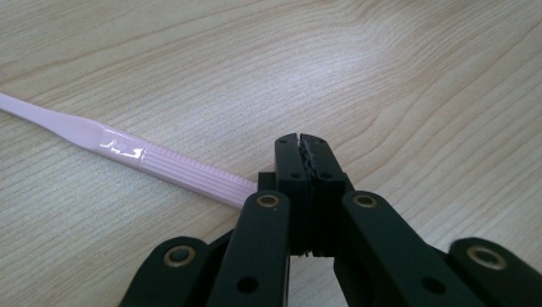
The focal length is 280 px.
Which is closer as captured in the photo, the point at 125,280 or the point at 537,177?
the point at 125,280

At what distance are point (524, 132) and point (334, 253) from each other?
140 millimetres

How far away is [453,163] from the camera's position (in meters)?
0.138

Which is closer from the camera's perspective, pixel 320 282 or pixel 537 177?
pixel 320 282

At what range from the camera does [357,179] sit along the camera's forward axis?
0.129m

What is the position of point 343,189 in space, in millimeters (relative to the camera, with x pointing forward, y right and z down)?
(78, 20, 10)

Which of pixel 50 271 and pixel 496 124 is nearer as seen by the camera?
pixel 50 271

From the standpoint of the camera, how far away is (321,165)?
0.084 metres

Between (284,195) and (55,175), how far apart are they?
0.314 ft

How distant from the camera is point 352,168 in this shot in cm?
12.9

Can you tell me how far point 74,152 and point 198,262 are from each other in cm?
8.8

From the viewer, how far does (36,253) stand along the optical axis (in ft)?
0.343

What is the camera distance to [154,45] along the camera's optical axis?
123mm

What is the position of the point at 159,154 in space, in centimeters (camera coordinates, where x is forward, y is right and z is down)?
(11.7, -4.7, 0.0)

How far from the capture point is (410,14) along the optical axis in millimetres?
147

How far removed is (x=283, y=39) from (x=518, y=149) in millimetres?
136

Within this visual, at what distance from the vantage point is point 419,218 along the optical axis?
0.430ft

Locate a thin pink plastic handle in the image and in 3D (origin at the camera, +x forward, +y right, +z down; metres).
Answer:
(160,164), at (0.116, -0.046, 0.004)
